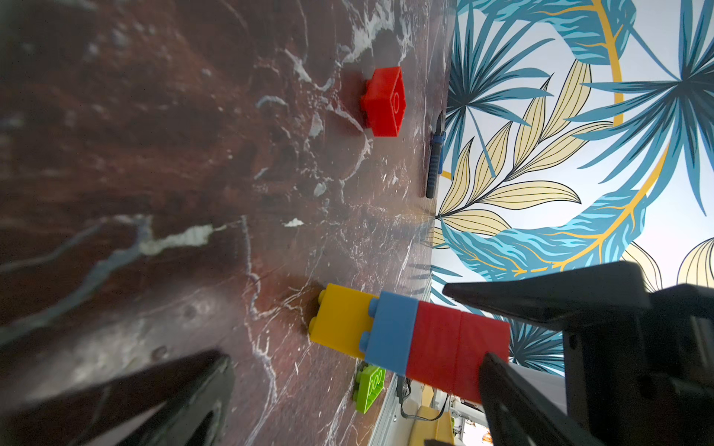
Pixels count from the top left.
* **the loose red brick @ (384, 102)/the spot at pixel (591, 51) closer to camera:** loose red brick @ (384, 102)
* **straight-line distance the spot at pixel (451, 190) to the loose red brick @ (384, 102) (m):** 0.626
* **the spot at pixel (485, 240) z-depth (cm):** 72.6
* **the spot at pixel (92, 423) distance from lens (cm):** 6.1
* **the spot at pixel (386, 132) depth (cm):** 18.8
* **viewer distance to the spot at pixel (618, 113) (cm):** 55.8
